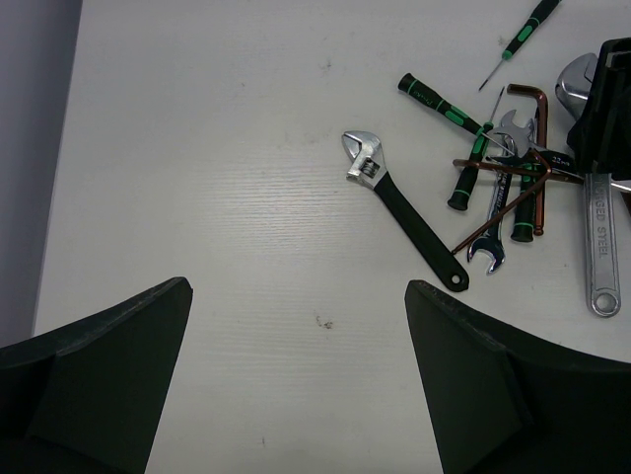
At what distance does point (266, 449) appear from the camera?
342 mm

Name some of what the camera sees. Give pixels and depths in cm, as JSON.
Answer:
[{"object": "long open-end wrench", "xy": [601, 238], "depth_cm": 36.2}, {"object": "black-handled adjustable wrench", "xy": [404, 222], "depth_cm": 36.7}]

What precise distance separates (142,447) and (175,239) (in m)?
0.292

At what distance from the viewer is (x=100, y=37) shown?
0.432m

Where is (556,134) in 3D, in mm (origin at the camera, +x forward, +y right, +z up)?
(385, 247, 109)

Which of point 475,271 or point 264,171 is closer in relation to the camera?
point 475,271

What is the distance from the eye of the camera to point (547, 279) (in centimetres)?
35.7

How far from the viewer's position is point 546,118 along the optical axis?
1.260ft

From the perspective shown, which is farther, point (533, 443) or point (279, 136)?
point (279, 136)

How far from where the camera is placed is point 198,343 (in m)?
0.362

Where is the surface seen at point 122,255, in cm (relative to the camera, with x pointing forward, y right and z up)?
(38.1, -18.8, -1.2)

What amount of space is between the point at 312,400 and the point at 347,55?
1.153 ft

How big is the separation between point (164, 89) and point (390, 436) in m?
0.416

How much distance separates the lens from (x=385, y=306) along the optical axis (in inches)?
14.17

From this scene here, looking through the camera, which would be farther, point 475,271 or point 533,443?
point 475,271

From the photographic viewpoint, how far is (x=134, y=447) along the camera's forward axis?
105 millimetres

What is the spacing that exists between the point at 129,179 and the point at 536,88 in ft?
1.410

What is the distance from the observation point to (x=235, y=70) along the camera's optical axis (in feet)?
1.362
